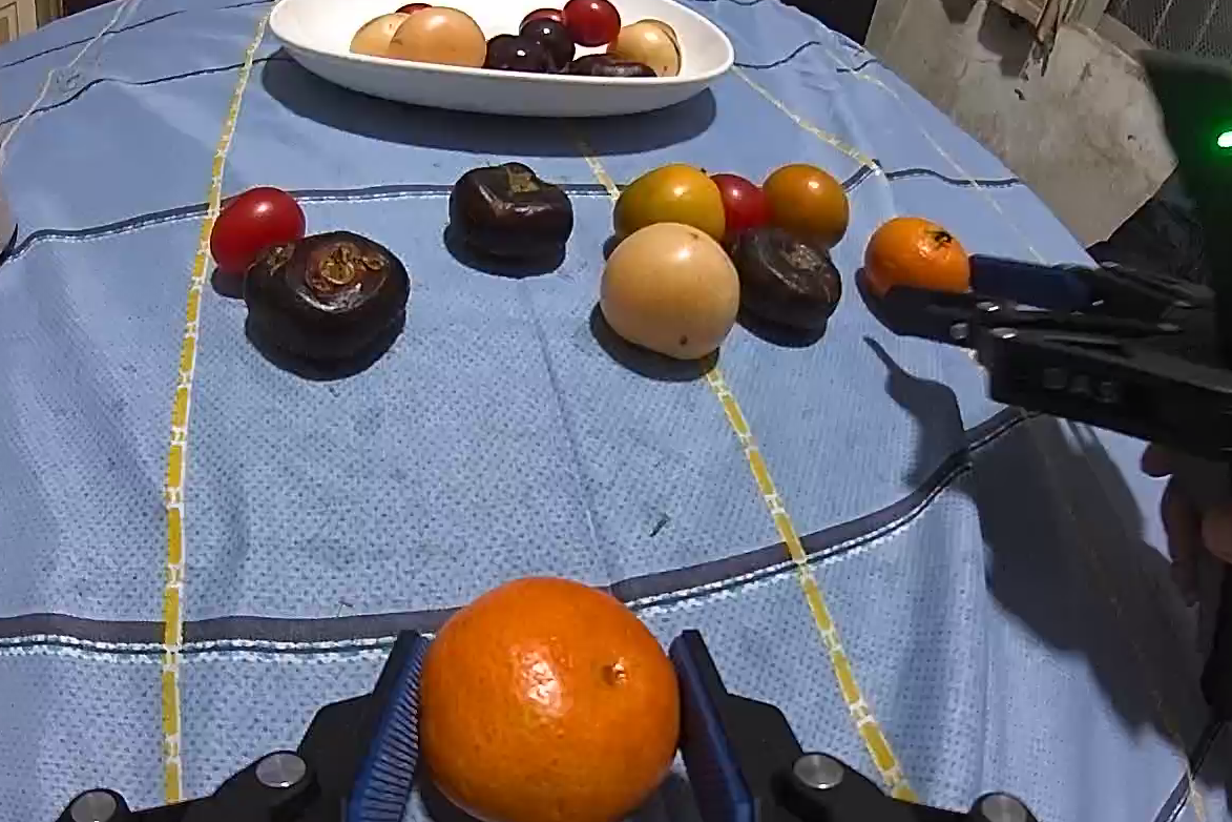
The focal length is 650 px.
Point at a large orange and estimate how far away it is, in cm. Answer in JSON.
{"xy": [547, 719], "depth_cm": 9.2}
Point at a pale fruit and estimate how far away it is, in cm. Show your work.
Position in the image: (670, 283)
Opposite edges: (605, 266), (738, 311)
Span in the image = √((738 − 605)² + (311 − 266)²) = 140 px
Physical span ≈ 4.0 cm
Depth = focal length × physical span ÷ span in the image = 650 × 4.0 ÷ 140 = 18.6 cm
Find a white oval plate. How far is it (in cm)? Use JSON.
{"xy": [314, 22], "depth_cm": 28.0}
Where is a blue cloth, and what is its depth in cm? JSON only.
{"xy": [431, 458], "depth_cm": 16.4}
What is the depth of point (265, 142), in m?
0.233
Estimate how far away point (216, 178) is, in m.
0.215
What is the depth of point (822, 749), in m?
0.135
